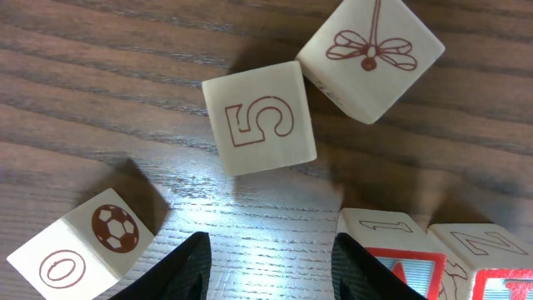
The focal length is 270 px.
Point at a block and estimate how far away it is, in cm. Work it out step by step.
Pixel: (372, 48)
Edges: (331, 16), (405, 89)
Size in pixels = √((405 - 331)² + (89 - 16)²) = 104 px
Real size ≈ 3.0 cm
Depth = focal length · real size / size in pixels = 270 · 3.0 / 104 = 7.8 cm
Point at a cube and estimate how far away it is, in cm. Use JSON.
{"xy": [489, 263], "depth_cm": 9.1}
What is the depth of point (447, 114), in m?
0.107
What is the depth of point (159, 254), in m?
0.126
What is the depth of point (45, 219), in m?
0.124
